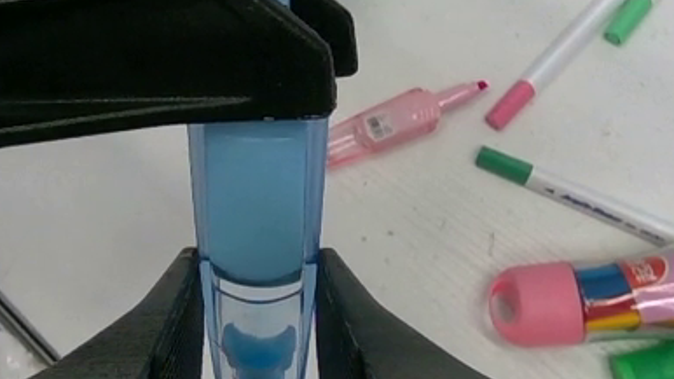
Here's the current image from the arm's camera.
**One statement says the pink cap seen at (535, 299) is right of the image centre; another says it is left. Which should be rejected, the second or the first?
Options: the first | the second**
the second

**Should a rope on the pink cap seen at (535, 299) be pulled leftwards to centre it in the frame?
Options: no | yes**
yes

